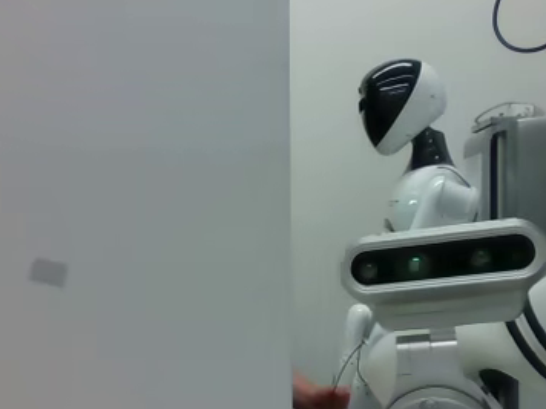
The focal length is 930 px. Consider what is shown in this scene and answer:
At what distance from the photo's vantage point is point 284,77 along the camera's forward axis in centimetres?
78.1

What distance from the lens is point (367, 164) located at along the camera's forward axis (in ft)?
8.458

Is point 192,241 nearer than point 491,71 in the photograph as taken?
Yes

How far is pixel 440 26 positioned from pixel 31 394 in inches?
83.07

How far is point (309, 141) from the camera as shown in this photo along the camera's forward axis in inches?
101.49

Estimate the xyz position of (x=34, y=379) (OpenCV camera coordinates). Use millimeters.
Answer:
(-197, 145, 763)

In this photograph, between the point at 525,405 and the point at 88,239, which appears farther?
the point at 525,405

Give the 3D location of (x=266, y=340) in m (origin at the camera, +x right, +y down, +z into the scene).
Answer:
(-0.006, 0.114, 0.776)

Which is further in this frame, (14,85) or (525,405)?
(525,405)

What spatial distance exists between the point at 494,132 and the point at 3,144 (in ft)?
4.679

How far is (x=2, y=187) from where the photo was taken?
765 mm

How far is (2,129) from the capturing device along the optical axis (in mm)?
766

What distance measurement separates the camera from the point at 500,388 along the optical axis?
6.331 ft

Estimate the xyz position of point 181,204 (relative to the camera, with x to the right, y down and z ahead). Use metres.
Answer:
(-0.076, 0.000, 0.773)

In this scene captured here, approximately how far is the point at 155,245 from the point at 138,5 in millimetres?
199

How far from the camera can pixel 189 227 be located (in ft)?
2.535

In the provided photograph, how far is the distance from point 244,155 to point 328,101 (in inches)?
72.56

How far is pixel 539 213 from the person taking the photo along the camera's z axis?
1.923m

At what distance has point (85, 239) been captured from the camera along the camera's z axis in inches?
30.22

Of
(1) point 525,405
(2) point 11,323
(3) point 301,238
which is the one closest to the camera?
(2) point 11,323

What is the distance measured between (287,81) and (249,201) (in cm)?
10.5

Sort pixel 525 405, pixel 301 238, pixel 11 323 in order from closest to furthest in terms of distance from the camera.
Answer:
pixel 11 323, pixel 525 405, pixel 301 238

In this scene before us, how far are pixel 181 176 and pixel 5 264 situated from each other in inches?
6.40
